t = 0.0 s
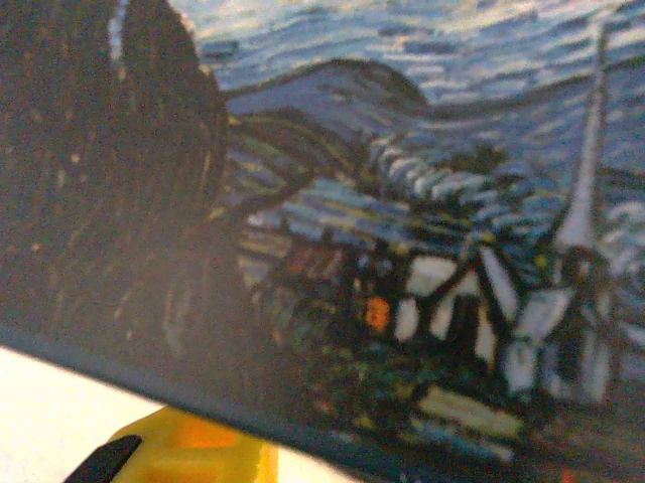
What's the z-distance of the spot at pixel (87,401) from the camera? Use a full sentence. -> Relative to the camera, the spot at pixel (87,401) sits at a depth of 142 mm.
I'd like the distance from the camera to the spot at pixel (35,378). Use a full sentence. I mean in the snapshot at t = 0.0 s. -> The distance from the camera to the spot at pixel (35,378) is 147 mm.
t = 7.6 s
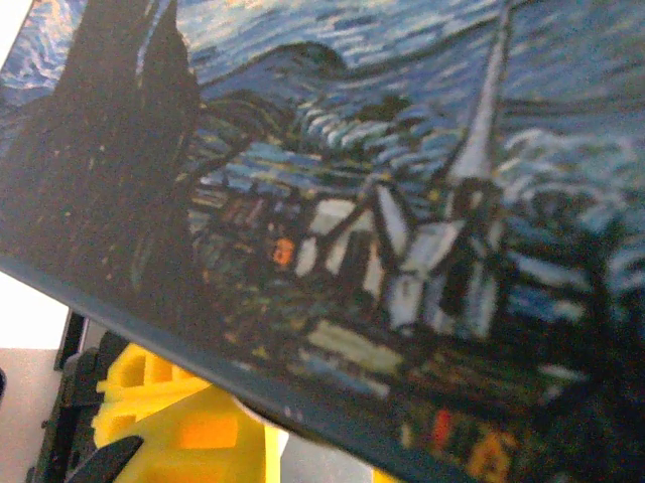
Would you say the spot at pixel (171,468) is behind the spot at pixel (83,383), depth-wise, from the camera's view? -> Nope.
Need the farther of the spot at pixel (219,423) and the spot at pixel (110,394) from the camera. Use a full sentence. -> Between the spot at pixel (219,423) and the spot at pixel (110,394), the greater distance from the camera belongs to the spot at pixel (110,394).
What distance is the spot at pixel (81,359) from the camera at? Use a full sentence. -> The range from the camera to the spot at pixel (81,359) is 137 mm.
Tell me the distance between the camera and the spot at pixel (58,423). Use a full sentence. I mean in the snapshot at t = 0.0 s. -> The scene depth at the spot at pixel (58,423) is 144 mm.
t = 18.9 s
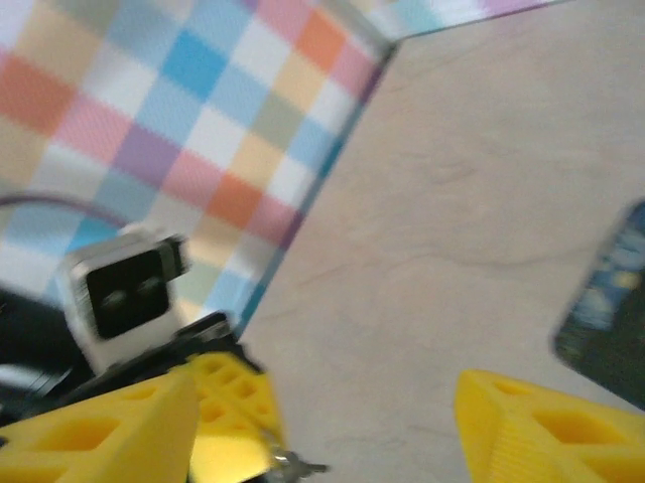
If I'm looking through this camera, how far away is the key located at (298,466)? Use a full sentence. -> Relative to the camera, the key located at (298,466) sits at a depth of 171 mm.
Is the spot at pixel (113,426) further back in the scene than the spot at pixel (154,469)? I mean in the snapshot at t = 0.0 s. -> Yep.
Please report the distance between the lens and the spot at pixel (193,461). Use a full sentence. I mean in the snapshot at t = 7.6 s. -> The z-distance from the camera to the spot at pixel (193,461) is 56 mm.
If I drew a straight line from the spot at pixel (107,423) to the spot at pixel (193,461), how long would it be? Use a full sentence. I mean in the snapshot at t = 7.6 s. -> The estimated distance from the spot at pixel (193,461) to the spot at pixel (107,423) is 86 mm.
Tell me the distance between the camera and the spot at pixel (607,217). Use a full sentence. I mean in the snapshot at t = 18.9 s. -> The z-distance from the camera to the spot at pixel (607,217) is 351 mm.
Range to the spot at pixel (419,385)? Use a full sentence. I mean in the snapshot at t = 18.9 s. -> Measured from the camera, the spot at pixel (419,385) is 431 mm away.
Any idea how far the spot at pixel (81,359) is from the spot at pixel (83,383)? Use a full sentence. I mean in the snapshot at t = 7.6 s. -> The straight-line distance between the spot at pixel (81,359) and the spot at pixel (83,383) is 8 mm.
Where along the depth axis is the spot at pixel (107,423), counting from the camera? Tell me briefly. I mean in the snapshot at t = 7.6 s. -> The depth of the spot at pixel (107,423) is 123 mm.
